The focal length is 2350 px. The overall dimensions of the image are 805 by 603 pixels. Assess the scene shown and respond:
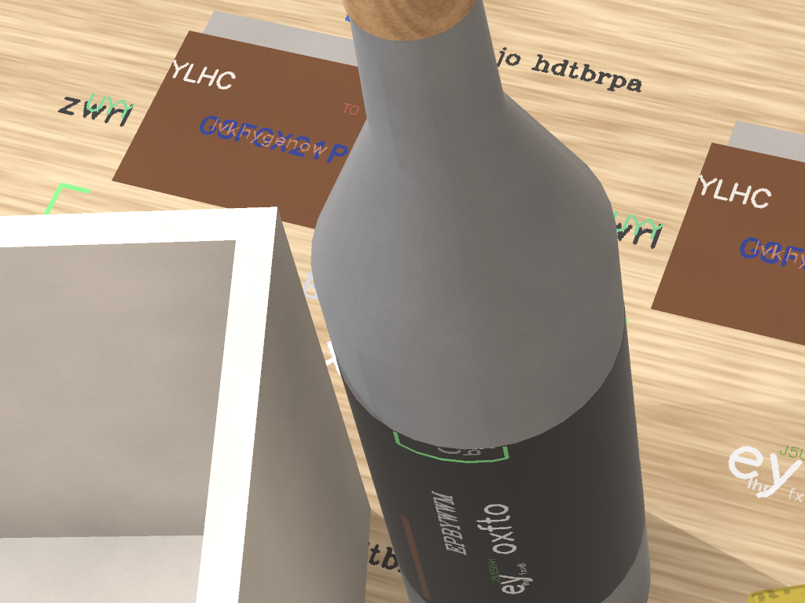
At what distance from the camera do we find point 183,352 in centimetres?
65.8

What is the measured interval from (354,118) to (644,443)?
0.558 feet

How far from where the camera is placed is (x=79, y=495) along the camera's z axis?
28.95 inches

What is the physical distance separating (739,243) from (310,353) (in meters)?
0.198

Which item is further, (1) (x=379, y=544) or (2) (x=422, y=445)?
(1) (x=379, y=544)

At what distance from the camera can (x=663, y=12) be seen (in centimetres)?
84.9

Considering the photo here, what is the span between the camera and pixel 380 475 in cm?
63.3

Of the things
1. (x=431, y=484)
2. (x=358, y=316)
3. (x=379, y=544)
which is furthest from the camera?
(x=379, y=544)

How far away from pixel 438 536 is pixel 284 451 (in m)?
0.053

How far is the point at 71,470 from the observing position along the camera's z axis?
2.367ft

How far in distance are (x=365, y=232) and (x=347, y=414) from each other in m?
0.233

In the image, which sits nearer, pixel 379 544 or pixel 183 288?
pixel 183 288

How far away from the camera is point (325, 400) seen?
2.218 ft

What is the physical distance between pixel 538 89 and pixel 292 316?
9.31 inches

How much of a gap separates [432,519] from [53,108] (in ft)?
0.982

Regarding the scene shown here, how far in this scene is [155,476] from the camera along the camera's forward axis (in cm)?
72.2

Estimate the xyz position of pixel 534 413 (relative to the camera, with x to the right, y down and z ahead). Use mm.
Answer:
(33, 28, 580)

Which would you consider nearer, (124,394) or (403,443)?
(403,443)

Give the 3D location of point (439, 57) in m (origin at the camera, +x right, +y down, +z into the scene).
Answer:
(0.008, -0.052, 0.497)

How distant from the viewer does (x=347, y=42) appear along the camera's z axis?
0.861m

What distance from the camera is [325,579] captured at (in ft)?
2.196

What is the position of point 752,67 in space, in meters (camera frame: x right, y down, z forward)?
(0.124, -0.083, 0.830)

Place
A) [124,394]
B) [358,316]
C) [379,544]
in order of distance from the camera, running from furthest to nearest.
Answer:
[379,544], [124,394], [358,316]
